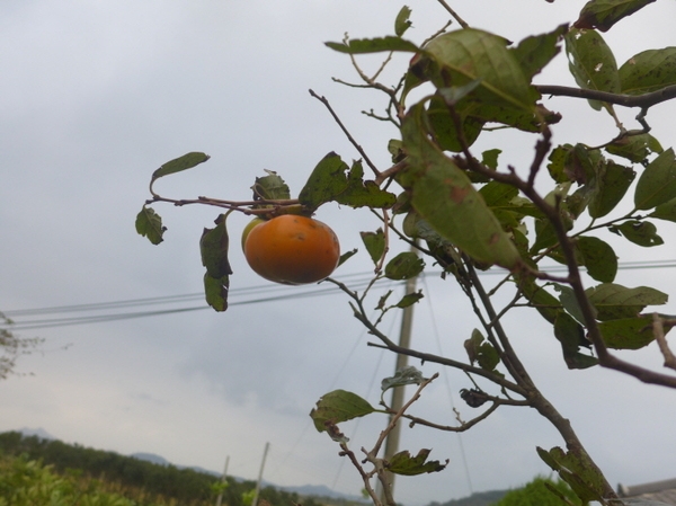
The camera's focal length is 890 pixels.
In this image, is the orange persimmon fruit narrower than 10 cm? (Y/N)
Y
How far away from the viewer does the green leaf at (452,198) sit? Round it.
~45 cm
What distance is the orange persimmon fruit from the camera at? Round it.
~69 cm
